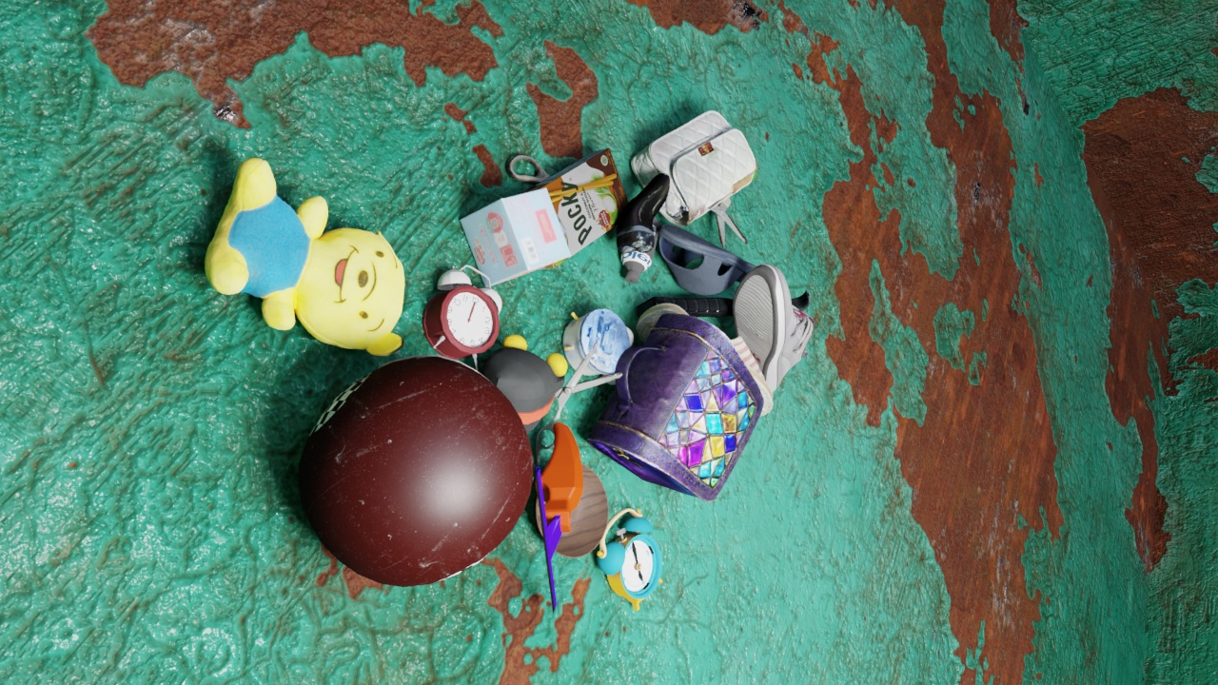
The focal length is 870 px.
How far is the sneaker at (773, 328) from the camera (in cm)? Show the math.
Edges: (745, 275), (798, 362)
Physical size parallel to the image plane ≈ 15.5 cm
Apparent size = √((798 - 745)² + (362 - 275)²) = 102 px
Depth = focal length × physical size / apparent size = 870 × 15.5 / 102 = 132.2 cm
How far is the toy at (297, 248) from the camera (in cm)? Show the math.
Edges: (218, 224), (402, 342)
Physical size parallel to the image plane ≈ 22.8 cm
Apparent size = √((402 - 218)² + (342 - 224)²) = 219 px
Depth = focal length × physical size / apparent size = 870 × 22.8 / 219 = 90.6 cm
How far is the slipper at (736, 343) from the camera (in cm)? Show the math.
Edges: (638, 317), (773, 404)
Physical size parallel to the image plane ≈ 23.7 cm
Apparent size = √((773 - 638)² + (404 - 317)²) = 161 px
Depth = focal length × physical size / apparent size = 870 × 23.7 / 161 = 128.1 cm
